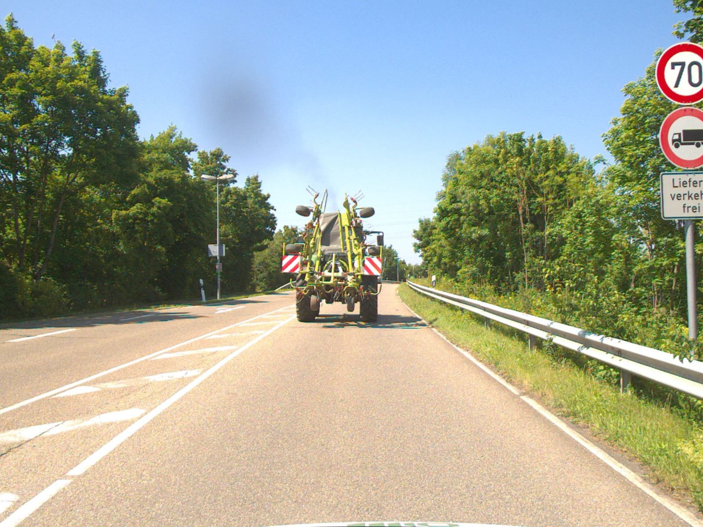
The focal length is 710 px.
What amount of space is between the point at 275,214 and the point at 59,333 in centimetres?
4685

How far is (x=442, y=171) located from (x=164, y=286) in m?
18.9

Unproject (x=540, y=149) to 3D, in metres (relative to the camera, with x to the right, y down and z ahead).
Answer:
(9.68, -5.59, 36.07)

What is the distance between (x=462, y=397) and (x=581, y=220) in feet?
56.0

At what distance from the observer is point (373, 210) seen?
1840 centimetres

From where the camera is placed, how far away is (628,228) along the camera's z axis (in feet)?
71.8

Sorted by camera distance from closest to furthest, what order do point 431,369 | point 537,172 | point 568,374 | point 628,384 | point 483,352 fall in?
point 628,384 < point 568,374 < point 431,369 < point 483,352 < point 537,172

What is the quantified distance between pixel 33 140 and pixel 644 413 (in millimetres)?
26923

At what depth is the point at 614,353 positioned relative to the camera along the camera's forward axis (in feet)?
25.9

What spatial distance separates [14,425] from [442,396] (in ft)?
14.8

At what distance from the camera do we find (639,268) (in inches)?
952

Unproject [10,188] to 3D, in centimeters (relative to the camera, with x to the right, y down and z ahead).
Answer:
(-1371, -289, 2882)

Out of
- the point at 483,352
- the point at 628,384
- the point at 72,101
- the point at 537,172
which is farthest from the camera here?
the point at 537,172

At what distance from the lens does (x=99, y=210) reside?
33.5 meters

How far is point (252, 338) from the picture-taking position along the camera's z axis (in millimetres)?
15240

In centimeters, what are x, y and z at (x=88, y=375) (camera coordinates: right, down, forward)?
(-364, 148, 990)

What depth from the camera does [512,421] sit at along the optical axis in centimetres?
697

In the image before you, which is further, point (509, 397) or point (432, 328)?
point (432, 328)

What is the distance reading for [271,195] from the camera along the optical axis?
61.4m

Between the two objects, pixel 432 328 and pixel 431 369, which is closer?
pixel 431 369

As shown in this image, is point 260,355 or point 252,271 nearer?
point 260,355

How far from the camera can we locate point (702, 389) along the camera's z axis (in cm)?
587

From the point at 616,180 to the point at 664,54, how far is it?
750 inches
